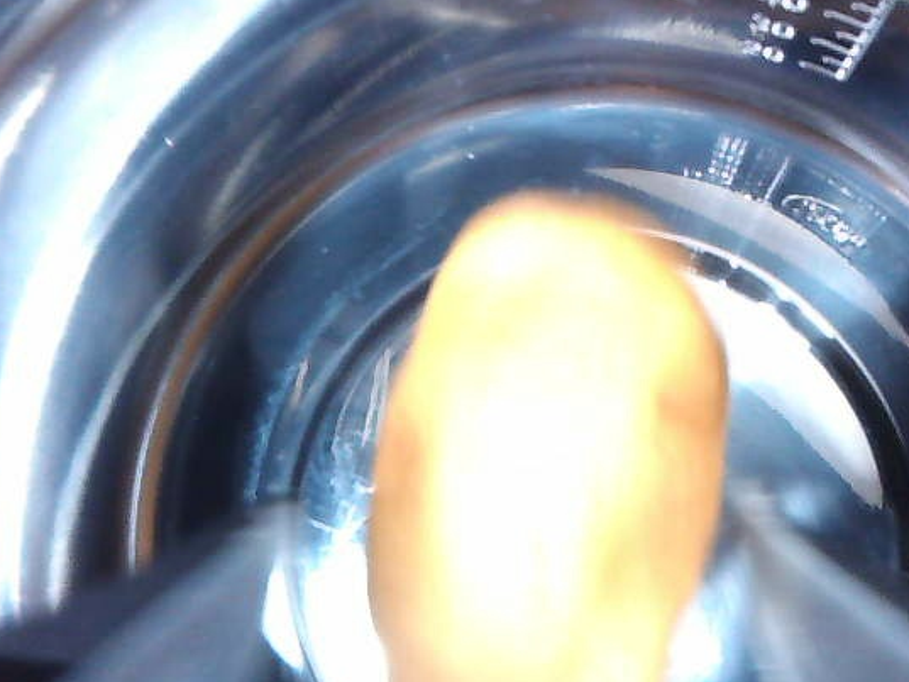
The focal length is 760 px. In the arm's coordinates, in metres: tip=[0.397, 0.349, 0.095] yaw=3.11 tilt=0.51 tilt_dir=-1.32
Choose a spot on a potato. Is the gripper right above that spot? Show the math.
Potato: pixel (549, 520)
Spot straight below the gripper: (527, 510)
Offset right in the image ~ 0.009 m
Offset up in the image ~ 0.002 m
Image right, in the arm's axes = (cos(yaw), sin(yaw)) = (cos(3.11), sin(3.11)) = (-1.000, 0.032)
Image up, in the arm's axes = (-sin(yaw), cos(yaw)) = (-0.032, -1.000)
Move = offset right * image right + offset up * image up = 0.009 * (-1.000, 0.032) + 0.002 * (-0.032, -1.000) = (-0.009, -0.002) m
New position = tip + move = (0.397, 0.349) + (-0.009, -0.002) = (0.388, 0.347) m
Length of the move = sqrt((-0.009)**2 + (-0.002)**2) = 0.009 m
Lined up (within 0.02 m)? 0.009 < 0.02, so yes
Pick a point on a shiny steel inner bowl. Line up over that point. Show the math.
Shiny steel inner bowl: pixel (127, 298)
Spot straight below the gripper: (527, 510)
Offset right in the image ~ -0.070 m
Offset up in the image ~ 0.036 m
Image right, in the arm's axes = (cos(yaw), sin(yaw)) = (cos(3.11), sin(3.11)) = (-1.000, 0.032)
Image up, in the arm's axes = (-sin(yaw), cos(yaw)) = (-0.032, -1.000)
Move = offset right * image right + offset up * image up = -0.070 * (-1.000, 0.032) + 0.036 * (-0.032, -1.000) = (0.069, -0.038) m
New position = tip + move = (0.397, 0.349) + (0.069, -0.038) = (0.466, 0.311) m
Length of the move = sqrt(0.069**2 + (-0.038)**2) = 0.079 m
Lined up to begin with (within 0.02 m)? 0.079 >= 0.02, so no
